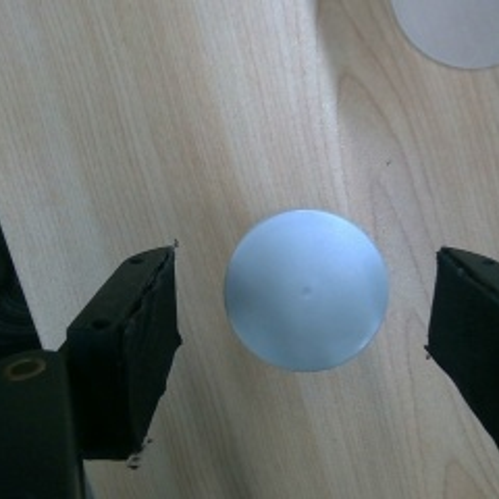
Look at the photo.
**Give your best guess for how wide the smooth pale-blue cap is.
1: 1.7 centimetres
2: 2.5 centimetres
3: 6.0 centimetres
4: 3.9 centimetres**
4: 3.9 centimetres

